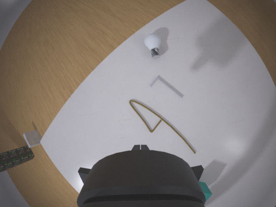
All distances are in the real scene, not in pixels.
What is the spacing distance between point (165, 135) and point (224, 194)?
279 millimetres

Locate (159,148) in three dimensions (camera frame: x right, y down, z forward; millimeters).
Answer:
(43, 90, 215)

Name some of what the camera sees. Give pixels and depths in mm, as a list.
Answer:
- bulb (153,45): 191 mm
- hex key (166,85): 211 mm

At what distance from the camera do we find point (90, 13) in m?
0.957

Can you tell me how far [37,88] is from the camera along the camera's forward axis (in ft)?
3.408

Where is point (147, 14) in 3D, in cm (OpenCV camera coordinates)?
(9.7, -84.8, 87.5)

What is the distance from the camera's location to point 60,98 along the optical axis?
0.979 metres

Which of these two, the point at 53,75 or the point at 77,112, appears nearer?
the point at 77,112

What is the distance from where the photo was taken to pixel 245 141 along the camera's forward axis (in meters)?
0.187

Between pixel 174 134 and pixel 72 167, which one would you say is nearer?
pixel 174 134

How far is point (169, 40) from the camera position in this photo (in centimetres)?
21.4

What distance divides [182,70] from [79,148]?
0.288 meters

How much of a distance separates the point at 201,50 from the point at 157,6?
3.580ft

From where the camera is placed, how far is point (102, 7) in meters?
0.938

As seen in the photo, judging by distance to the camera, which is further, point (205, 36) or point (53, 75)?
point (53, 75)

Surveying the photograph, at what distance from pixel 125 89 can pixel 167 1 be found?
1263 millimetres

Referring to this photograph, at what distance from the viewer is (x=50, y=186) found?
103.6 cm

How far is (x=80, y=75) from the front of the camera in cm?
94.9
